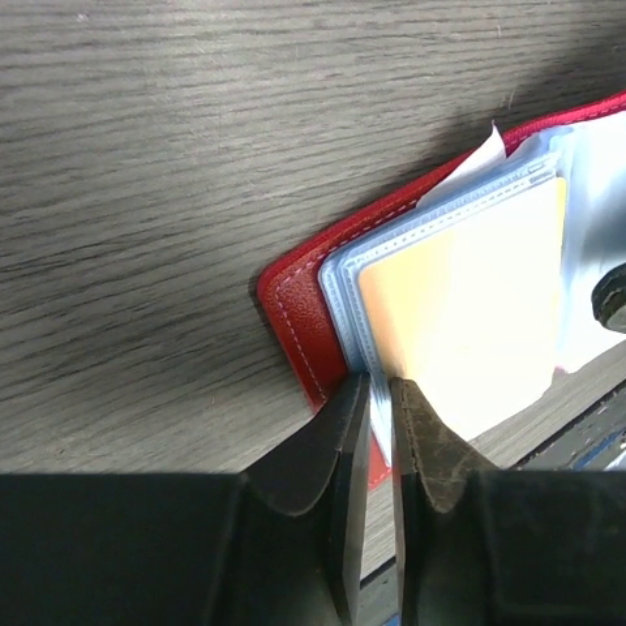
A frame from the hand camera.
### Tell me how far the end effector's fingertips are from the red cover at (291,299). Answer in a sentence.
The distance from the fingertips to the red cover at (291,299) is 41 millimetres.

